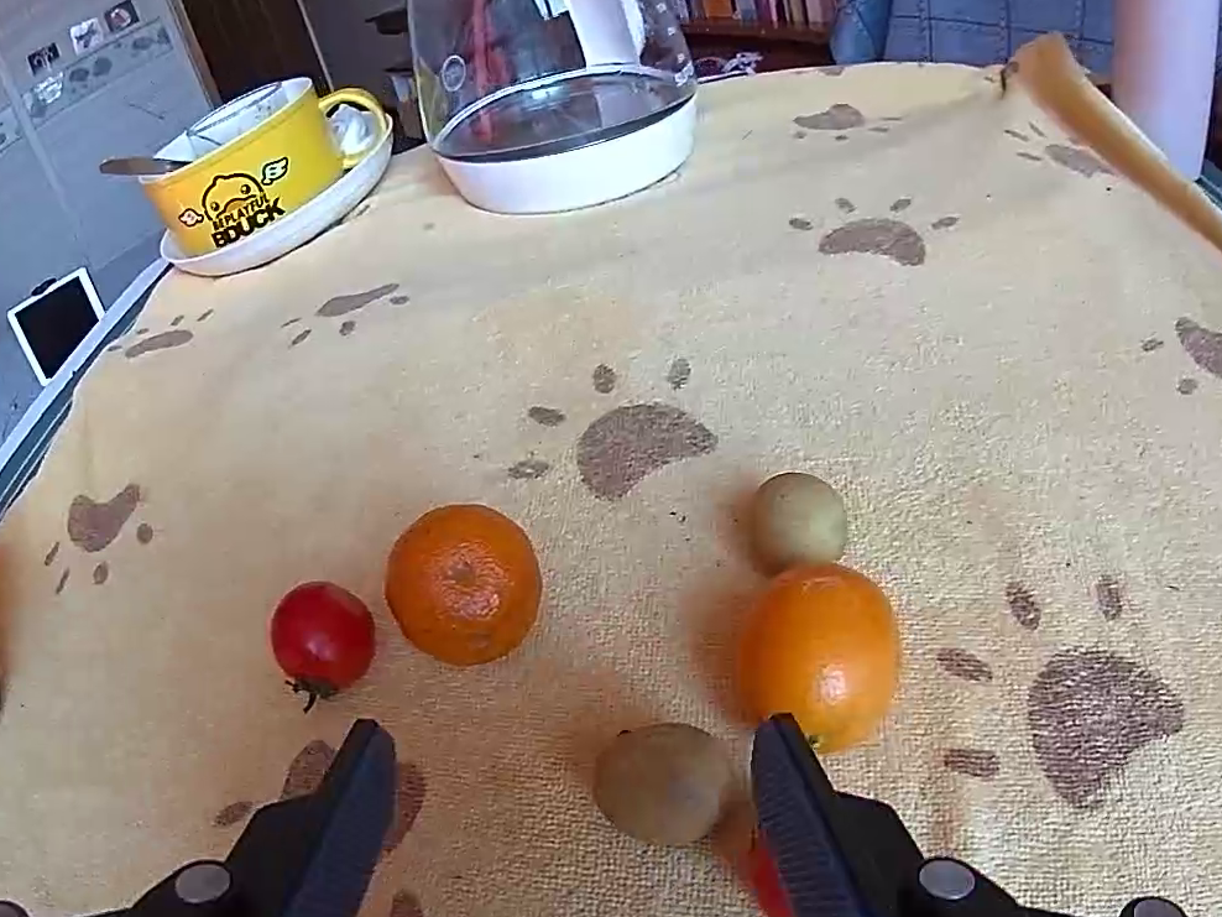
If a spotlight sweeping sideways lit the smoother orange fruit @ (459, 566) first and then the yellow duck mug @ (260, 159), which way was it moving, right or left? Left
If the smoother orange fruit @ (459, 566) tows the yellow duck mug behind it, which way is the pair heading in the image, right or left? Right
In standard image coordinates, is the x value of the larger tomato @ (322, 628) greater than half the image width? No
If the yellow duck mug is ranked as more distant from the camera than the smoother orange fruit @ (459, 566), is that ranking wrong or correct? Correct
